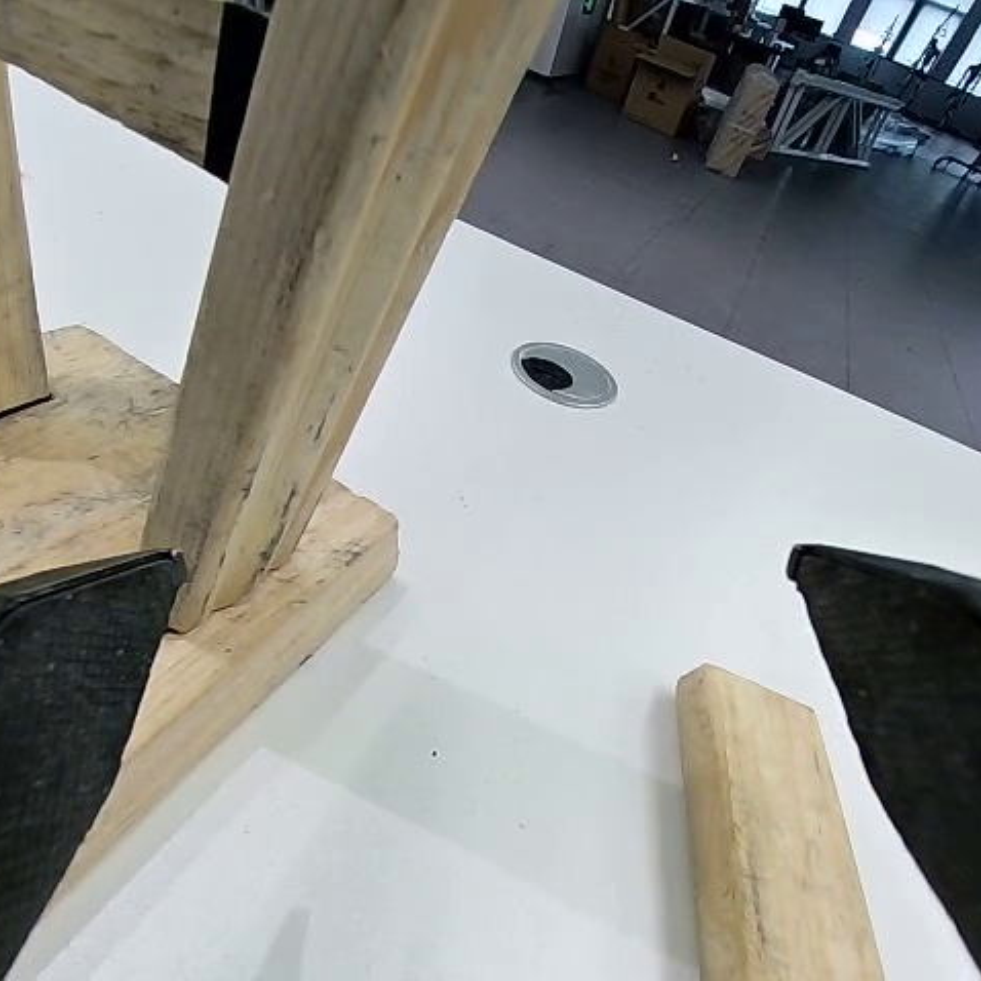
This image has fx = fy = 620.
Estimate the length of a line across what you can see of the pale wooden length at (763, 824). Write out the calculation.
Physical size ~ 3.8 cm
Endpoints: (690, 831), (841, 818)
Size in the image = sqrt((841 - 690)**2 + (831 - 818)**2) = 152 px
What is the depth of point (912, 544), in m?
0.30
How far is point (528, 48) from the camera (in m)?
0.09
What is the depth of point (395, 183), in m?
0.09
